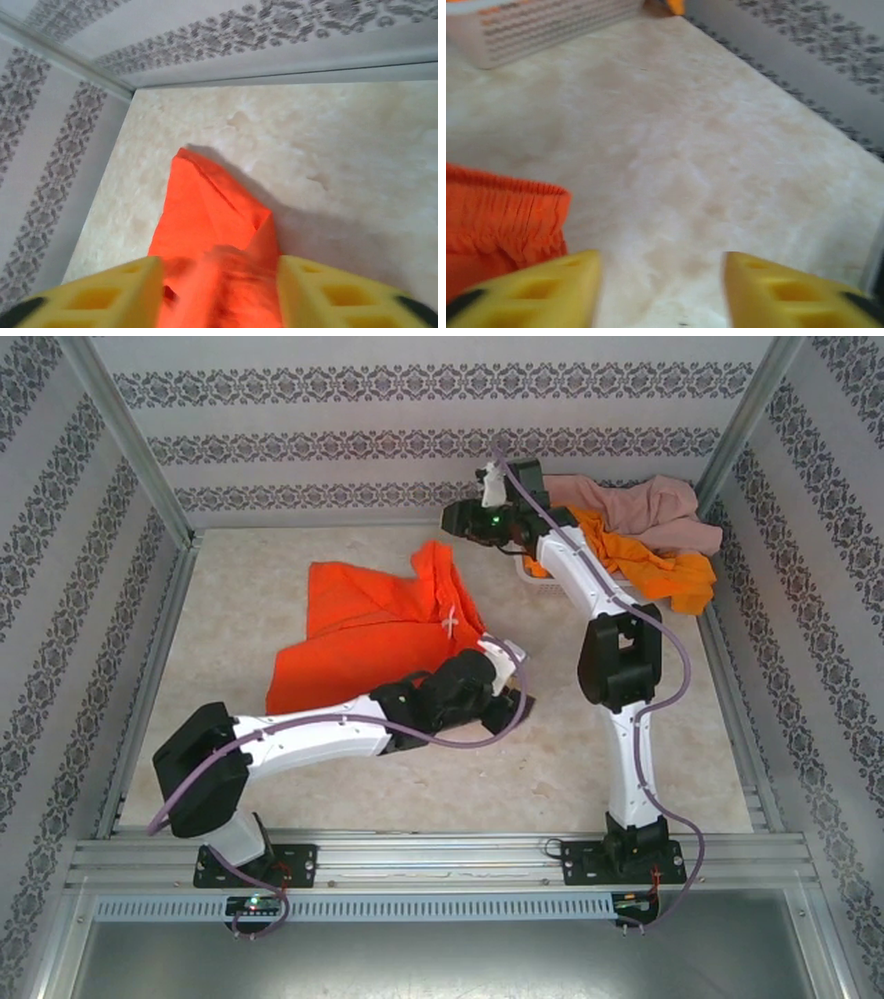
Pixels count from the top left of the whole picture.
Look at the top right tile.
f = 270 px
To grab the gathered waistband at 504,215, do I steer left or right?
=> Left
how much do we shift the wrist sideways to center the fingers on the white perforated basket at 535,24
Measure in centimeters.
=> Left 15.5 cm
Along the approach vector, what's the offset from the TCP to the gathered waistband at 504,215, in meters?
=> About 0.110 m
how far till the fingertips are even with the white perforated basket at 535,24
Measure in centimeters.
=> About 29.5 cm
